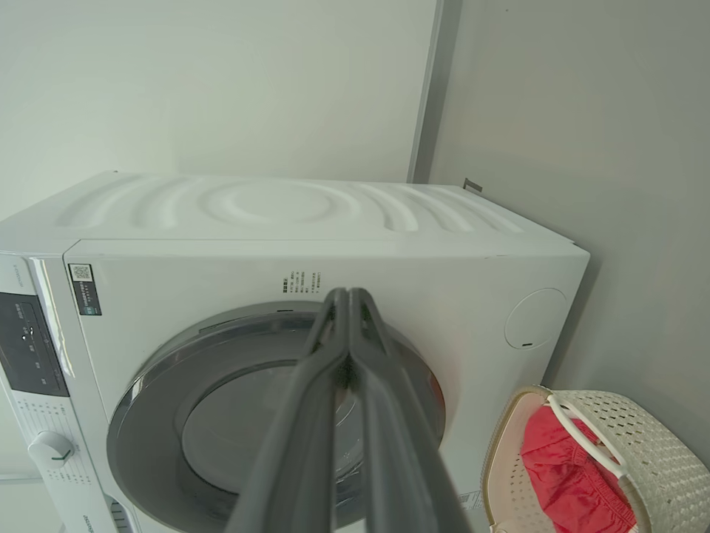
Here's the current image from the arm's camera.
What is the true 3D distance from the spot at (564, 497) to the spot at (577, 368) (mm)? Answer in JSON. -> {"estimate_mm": 202}
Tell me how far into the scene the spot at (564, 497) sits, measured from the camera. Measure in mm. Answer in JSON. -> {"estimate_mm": 439}
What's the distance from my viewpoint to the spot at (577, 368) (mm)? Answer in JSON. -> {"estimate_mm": 567}
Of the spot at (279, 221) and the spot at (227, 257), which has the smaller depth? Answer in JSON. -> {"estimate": "spot at (227, 257)"}
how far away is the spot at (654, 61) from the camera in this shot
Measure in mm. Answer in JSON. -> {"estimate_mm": 498}
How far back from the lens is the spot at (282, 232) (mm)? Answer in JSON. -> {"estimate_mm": 493}
